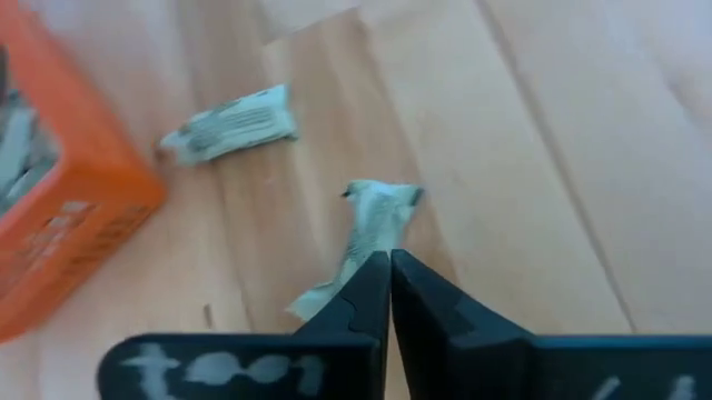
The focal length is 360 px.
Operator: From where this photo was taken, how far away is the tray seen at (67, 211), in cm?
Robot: 10.9 centimetres
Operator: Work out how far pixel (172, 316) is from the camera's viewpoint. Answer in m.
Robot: 0.142 metres
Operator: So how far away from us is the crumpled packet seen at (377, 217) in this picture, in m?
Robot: 0.126 metres
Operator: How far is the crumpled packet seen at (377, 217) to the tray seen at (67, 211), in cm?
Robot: 9.7 centimetres
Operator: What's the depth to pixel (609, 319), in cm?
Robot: 11.1 centimetres
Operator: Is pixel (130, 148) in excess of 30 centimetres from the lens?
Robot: no
